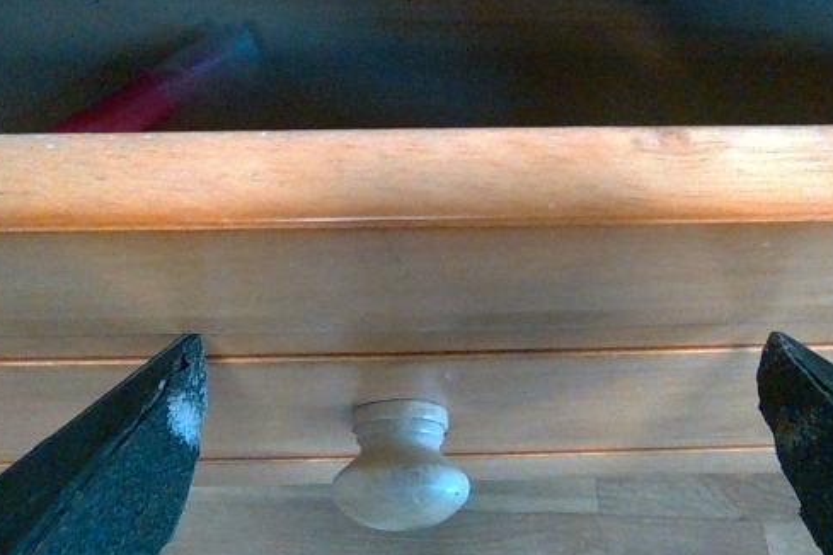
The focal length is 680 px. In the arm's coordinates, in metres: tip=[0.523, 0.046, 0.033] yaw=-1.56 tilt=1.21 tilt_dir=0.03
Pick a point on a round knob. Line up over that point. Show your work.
Round knob: at (399, 486)
Where the gripper would land: (466, 347)
Error right in the picture ~ -0.010 m
Error up in the picture ~ -0.013 m
Picture right, in the arm's axes = (cos(yaw), sin(yaw)) = (cos(-1.56), sin(-1.56)) = (0.011, -1.000)
Picture up, in the arm's axes = (-sin(yaw), cos(yaw)) = (1.000, 0.011)
Move = error right * picture right + error up * picture up = -0.010 * (0.011, -1.000) + (-0.013) * (1.000, 0.011) = (-0.013, 0.010) m
Goal = tip + move = (0.523, 0.046) + (-0.013, 0.010) = (0.510, 0.056) m
Distance to move = sqrt((-0.013)**2 + 0.010**2) = 0.016 m
Already lined up (within 0.02 m)? 0.016 < 0.02, so yes
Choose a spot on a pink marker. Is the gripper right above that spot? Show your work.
Pink marker: at (114, 118)
Where the gripper would land: (466, 347)
Error right in the picture ~ -0.102 m
Error up in the picture ~ 0.102 m
Picture right, in the arm's axes = (cos(yaw), sin(yaw)) = (cos(-1.56), sin(-1.56)) = (0.011, -1.000)
Picture up, in the arm's axes = (-sin(yaw), cos(yaw)) = (1.000, 0.011)
Move = error right * picture right + error up * picture up = -0.102 * (0.011, -1.000) + 0.102 * (1.000, 0.011) = (0.101, 0.103) m
Goal = tip + move = (0.523, 0.046) + (0.101, 0.103) = (0.624, 0.149) m
Distance to move = sqrt(0.101**2 + 0.103**2) = 0.144 m
Lined up (within 0.02 m)? 0.144 >= 0.02, so no
